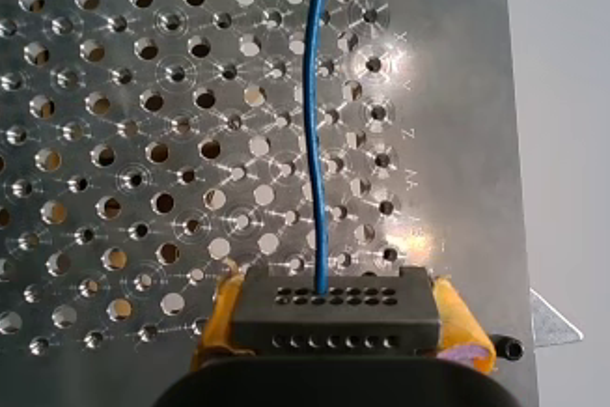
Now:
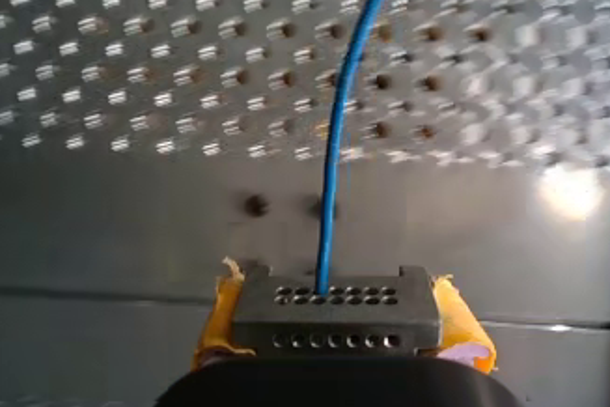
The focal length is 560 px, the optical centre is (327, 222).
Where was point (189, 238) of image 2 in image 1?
out of view
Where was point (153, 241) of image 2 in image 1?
out of view
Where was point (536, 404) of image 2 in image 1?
out of view
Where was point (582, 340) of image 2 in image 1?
out of view
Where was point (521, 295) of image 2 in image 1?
out of view
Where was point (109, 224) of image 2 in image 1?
out of view
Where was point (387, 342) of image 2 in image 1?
moved
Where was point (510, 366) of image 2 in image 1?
out of view
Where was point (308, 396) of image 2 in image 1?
on the gripper
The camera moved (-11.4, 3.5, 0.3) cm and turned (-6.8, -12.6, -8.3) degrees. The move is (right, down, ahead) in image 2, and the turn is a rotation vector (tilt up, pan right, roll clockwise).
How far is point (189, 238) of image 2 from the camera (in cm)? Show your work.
In image 1: out of view, so can't triangulate
Estimated depth: about 24.7 cm
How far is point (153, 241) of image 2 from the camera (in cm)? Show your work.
In image 1: out of view, so can't triangulate
Estimated depth: about 24.8 cm
